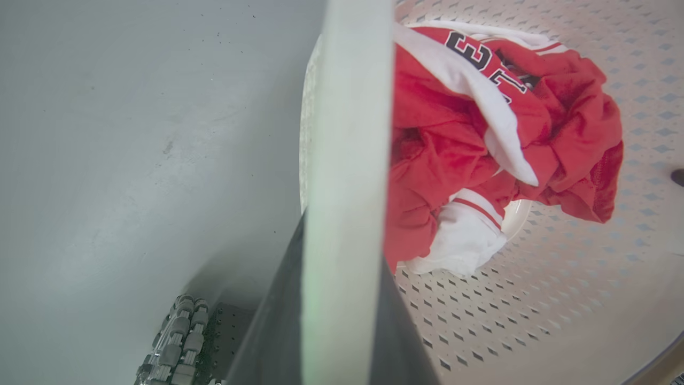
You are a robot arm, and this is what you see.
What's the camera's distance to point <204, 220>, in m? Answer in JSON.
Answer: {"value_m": 0.230}
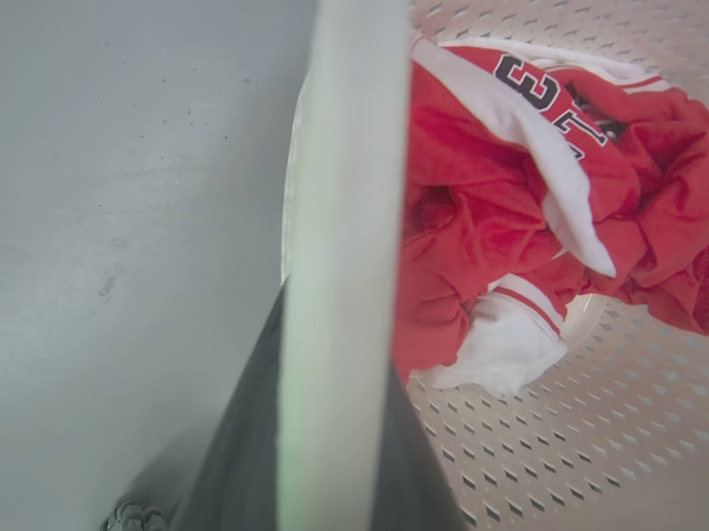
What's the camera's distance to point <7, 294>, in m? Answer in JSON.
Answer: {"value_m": 0.163}
